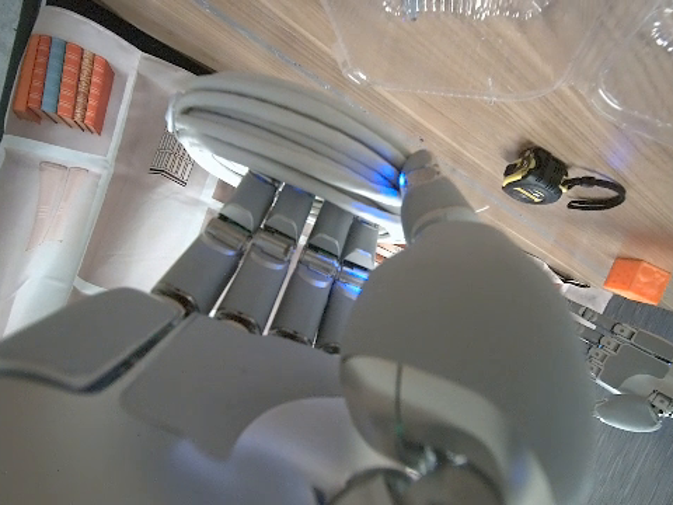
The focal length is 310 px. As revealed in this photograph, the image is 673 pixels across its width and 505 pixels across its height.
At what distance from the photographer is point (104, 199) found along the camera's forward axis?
54.9 centimetres

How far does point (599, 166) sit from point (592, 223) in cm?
19.2

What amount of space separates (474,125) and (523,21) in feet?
0.492

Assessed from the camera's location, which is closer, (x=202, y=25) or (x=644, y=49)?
(x=644, y=49)

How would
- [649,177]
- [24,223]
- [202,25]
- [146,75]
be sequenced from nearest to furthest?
1. [649,177]
2. [202,25]
3. [24,223]
4. [146,75]

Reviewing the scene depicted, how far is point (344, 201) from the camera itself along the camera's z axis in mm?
118

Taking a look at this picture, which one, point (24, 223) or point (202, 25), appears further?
point (24, 223)

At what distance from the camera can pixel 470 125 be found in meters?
0.348

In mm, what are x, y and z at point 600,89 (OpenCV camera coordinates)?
(189, -108, 220)

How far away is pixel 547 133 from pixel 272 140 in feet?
0.991

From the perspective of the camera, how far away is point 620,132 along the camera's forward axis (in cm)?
25.2

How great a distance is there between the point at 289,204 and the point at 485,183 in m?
0.472

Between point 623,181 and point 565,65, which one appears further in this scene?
point 623,181

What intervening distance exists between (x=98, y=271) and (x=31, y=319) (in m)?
0.133

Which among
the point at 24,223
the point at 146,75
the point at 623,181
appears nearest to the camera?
the point at 623,181

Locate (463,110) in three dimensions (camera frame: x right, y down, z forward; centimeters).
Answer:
(13.4, -13.9, 32.8)

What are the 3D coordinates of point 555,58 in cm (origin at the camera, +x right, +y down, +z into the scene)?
(15.1, -12.3, 21.2)

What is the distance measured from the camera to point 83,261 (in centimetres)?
54.8

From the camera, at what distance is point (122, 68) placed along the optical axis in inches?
20.78

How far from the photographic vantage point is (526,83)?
0.814ft

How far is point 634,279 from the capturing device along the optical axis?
0.522 meters

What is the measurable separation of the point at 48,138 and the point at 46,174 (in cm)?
4.9

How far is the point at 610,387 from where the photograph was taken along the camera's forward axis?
0.416 meters
